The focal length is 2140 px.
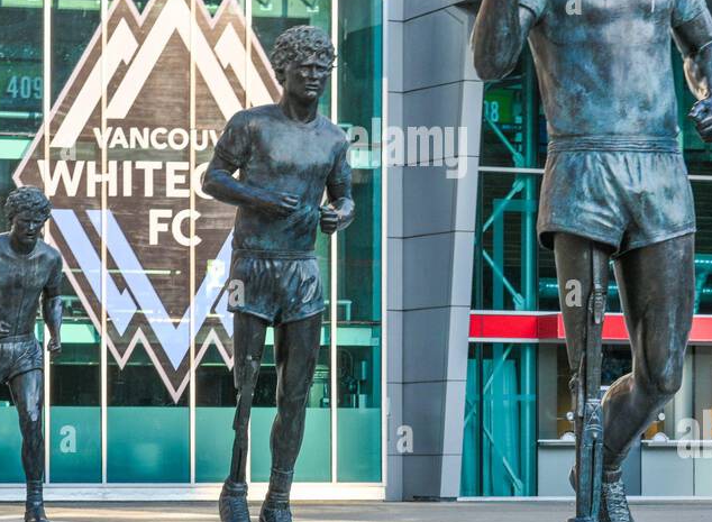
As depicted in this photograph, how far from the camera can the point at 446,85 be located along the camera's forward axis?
91.0 ft

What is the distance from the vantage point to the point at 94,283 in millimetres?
26931

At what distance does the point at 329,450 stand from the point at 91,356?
341 centimetres

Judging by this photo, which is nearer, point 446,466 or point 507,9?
point 507,9

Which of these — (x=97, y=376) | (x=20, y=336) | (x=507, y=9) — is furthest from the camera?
(x=97, y=376)

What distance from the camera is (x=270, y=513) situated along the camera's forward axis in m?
10.3

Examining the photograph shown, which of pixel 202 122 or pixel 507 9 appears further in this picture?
pixel 202 122

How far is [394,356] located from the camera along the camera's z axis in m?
28.3

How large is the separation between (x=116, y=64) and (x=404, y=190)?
4200 millimetres

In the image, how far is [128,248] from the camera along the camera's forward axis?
27.1 m

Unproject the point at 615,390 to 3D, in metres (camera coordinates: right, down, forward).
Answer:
(0.94, 0.47, 7.77)

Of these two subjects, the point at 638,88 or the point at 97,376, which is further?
the point at 97,376

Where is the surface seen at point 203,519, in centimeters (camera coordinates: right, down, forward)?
(-136, 231, 1930)

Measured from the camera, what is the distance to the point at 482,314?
95.6 feet

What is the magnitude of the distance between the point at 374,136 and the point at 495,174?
2225 millimetres

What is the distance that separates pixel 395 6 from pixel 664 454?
7601mm

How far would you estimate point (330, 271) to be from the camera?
28.0 metres

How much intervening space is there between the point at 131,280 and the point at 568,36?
786 inches

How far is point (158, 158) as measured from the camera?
2737 cm

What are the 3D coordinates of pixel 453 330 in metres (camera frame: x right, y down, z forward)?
(1.25, 0.90, 27.67)

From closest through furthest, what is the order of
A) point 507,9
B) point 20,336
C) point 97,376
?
point 507,9, point 20,336, point 97,376

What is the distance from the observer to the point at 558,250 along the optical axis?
24.4 ft

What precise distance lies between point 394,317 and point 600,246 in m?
20.9
